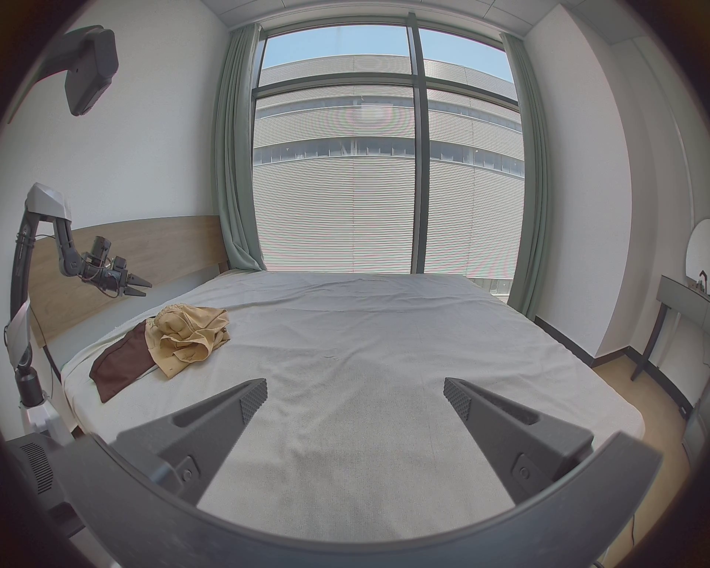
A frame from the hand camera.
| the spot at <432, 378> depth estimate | 0.43 m. |
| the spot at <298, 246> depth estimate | 1.51 m. |
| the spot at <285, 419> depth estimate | 0.33 m. |
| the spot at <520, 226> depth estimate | 1.29 m. |
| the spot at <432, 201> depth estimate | 1.31 m. |
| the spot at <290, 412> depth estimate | 0.34 m. |
